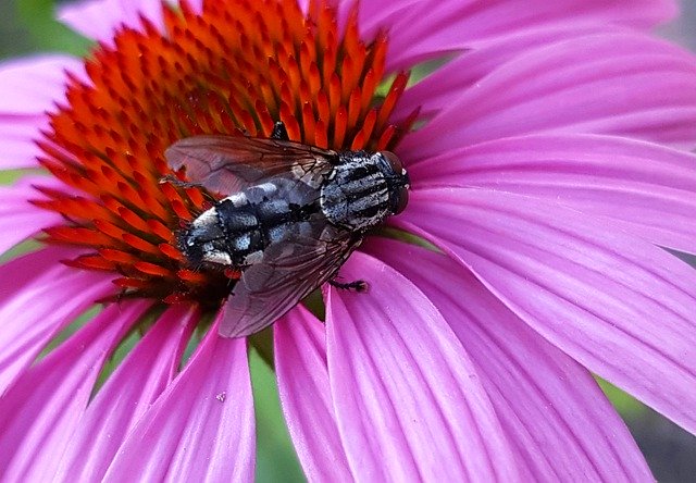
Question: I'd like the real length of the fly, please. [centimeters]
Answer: 1.2 cm

